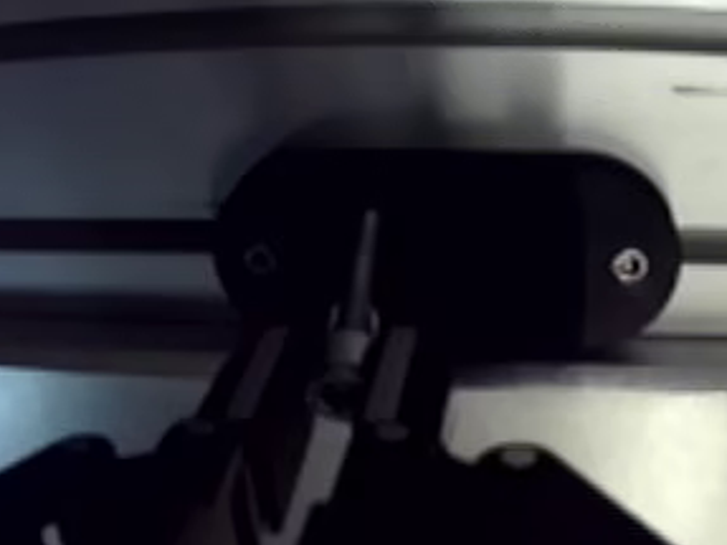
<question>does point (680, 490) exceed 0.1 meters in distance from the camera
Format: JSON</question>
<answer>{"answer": true}</answer>
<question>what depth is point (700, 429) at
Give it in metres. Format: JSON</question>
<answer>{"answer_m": 0.219}</answer>
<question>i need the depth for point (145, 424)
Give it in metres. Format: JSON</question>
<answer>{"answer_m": 0.246}</answer>
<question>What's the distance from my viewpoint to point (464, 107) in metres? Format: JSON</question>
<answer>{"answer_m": 0.203}</answer>
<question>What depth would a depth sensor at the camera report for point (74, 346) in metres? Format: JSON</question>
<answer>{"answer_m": 0.244}</answer>
